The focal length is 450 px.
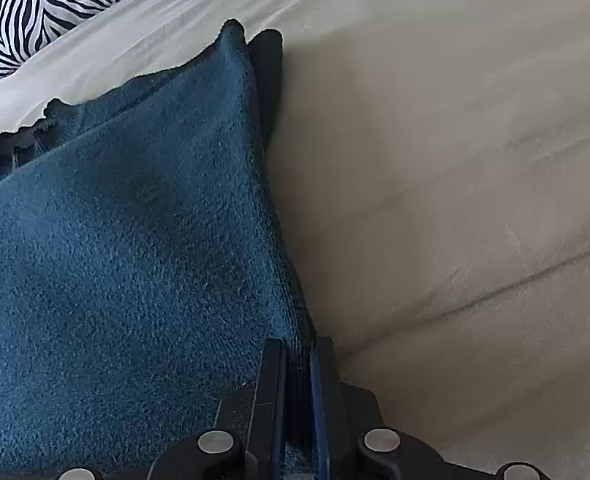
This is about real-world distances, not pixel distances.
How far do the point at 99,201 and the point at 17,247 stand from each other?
0.068m

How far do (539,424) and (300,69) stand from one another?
0.220 metres

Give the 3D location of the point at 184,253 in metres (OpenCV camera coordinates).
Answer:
(-0.044, 0.005, 0.177)

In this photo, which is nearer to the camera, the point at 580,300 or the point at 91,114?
the point at 580,300

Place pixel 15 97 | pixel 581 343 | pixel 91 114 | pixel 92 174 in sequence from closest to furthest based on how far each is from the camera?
pixel 581 343 < pixel 92 174 < pixel 91 114 < pixel 15 97

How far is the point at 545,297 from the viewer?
12.8 cm

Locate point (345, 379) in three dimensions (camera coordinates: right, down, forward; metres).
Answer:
(0.016, 0.044, 0.139)

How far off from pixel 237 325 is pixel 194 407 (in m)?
0.032

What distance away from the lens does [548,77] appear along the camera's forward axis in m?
0.179

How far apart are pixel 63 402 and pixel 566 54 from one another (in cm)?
28.3

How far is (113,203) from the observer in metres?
0.213

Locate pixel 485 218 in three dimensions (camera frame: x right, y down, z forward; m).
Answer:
(0.068, -0.008, 0.153)

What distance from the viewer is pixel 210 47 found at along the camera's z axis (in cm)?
26.4

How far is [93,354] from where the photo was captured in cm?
16.9

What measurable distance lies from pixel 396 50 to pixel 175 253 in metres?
0.161

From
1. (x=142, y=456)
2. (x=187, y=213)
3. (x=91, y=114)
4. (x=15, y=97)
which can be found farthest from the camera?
(x=15, y=97)

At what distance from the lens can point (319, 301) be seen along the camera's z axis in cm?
15.9

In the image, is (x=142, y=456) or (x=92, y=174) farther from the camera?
(x=92, y=174)

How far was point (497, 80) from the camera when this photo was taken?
0.190m

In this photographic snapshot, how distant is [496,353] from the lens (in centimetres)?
12.5

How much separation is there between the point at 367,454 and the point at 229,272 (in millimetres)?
101

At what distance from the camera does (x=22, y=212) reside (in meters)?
0.250
